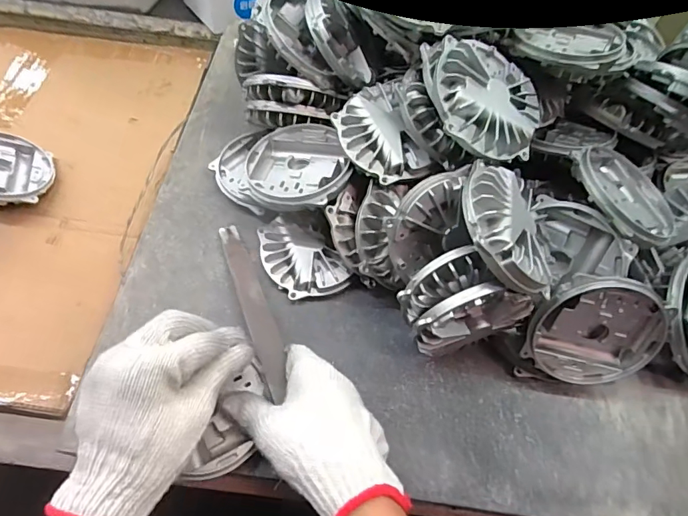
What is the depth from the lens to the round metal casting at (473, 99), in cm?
40.1
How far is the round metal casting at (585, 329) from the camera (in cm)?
40.4
